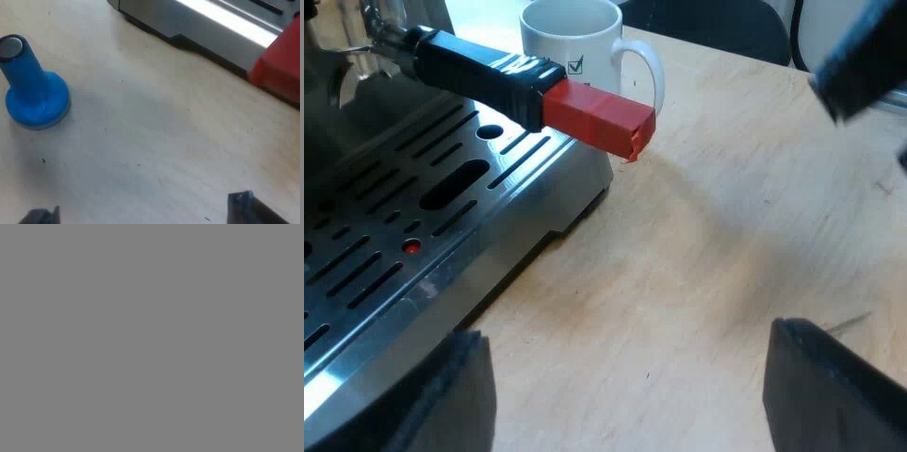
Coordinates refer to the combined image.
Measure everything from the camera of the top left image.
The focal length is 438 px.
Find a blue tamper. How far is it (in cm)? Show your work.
Position in the image: (32, 90)
Edges: (21, 36), (45, 127)
Size in pixels = sqrt((45 - 21)**2 + (127 - 36)**2) = 94 px
Real size ~ 7.4 cm
Distance from the camera = focal length * real size / size in pixels = 438 * 7.4 / 94 = 34.5 cm
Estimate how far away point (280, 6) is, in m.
0.31
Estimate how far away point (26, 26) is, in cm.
40.7
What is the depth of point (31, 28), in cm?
40.5
